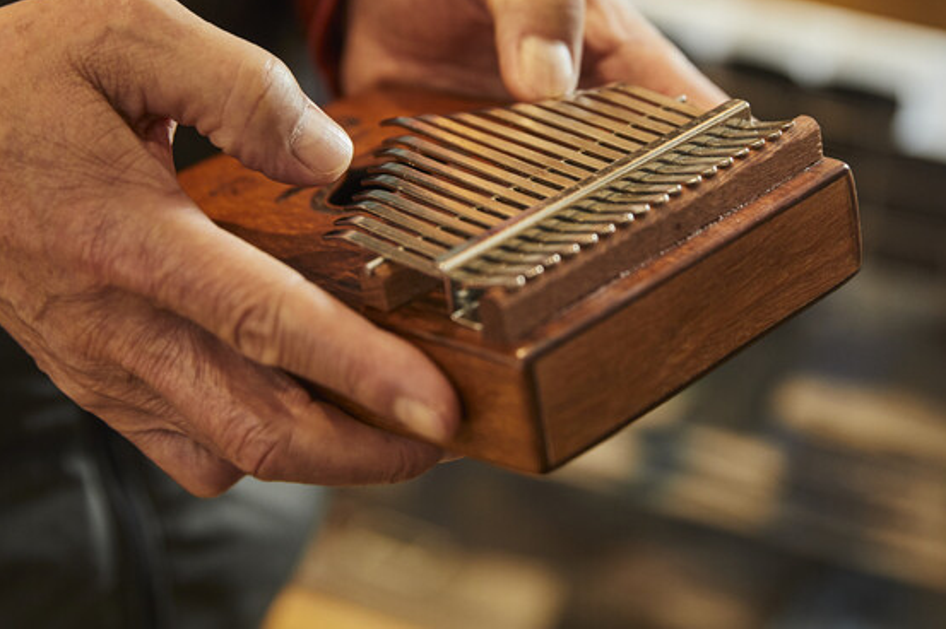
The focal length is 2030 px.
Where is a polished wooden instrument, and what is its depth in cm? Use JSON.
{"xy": [561, 245], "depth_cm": 44.8}
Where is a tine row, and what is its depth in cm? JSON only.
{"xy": [532, 175], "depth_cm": 48.1}
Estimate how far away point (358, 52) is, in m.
0.592
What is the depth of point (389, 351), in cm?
43.4
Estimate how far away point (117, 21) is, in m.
0.441
